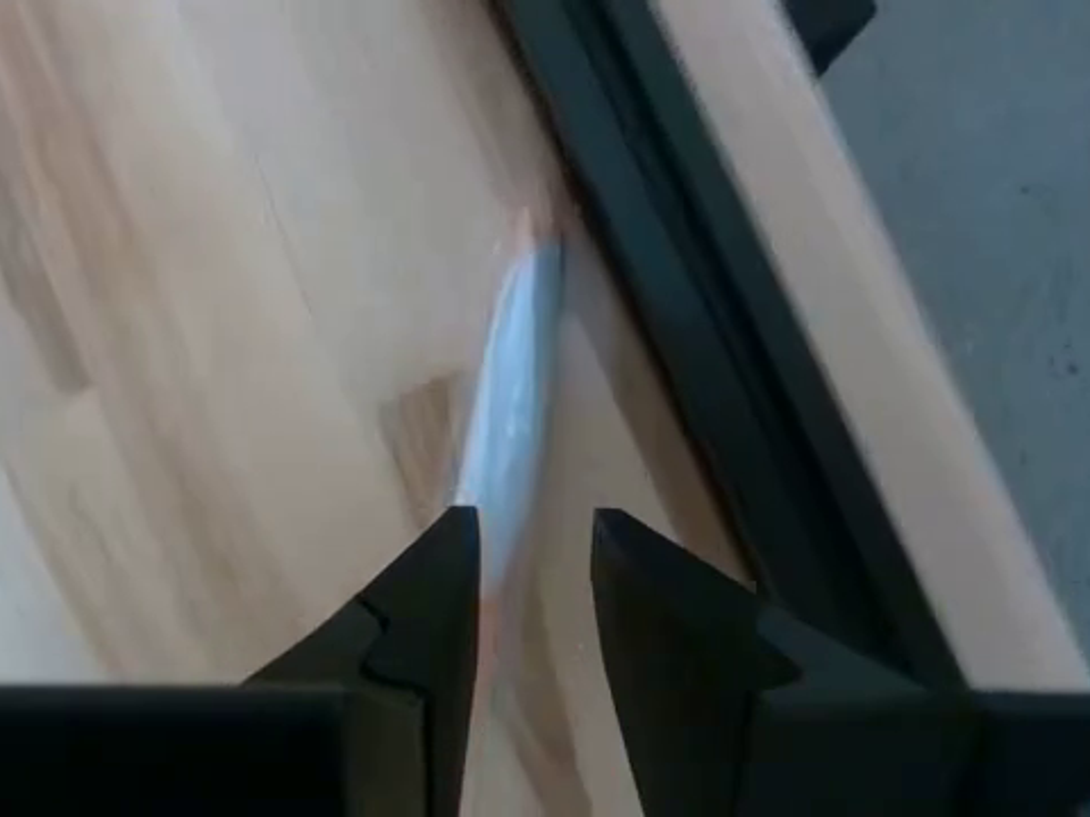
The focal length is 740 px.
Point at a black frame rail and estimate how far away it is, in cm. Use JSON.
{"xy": [693, 296], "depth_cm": 11.5}
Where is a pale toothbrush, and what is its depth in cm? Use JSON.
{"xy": [512, 398], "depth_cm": 12.6}
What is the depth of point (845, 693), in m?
0.06
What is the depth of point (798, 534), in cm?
11.4
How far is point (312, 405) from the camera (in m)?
0.14
